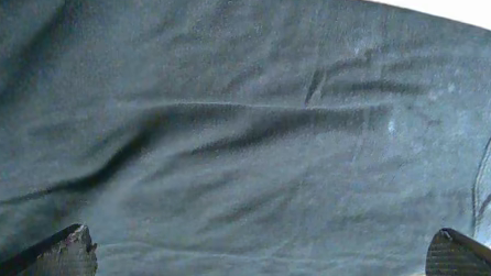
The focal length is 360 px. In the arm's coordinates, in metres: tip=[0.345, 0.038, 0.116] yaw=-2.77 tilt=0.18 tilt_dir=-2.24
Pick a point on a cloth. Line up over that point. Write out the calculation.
Cloth: at (266, 128)
Where the gripper would land: (227, 104)
Offset right in the image ≈ 0.023 m
Offset up in the image ≈ -0.015 m
Image right, in the arm's axes = (cos(yaw), sin(yaw)) = (cos(-2.77), sin(-2.77)) = (-0.932, -0.363)
Image up, in the arm's axes = (-sin(yaw), cos(yaw)) = (0.363, -0.932)
Move = offset right × image right + offset up × image up = 0.023 × (-0.932, -0.363) + (-0.015) × (0.363, -0.932) = (-0.027, 0.006) m
Target = tip + move = (0.345, 0.038) + (-0.027, 0.006) = (0.318, 0.044) m
Length of the move = √((-0.027)² + 0.006²) = 0.028 m
Lined up before the move (within 0.02 m)? 0.028 ≥ 0.02, so no
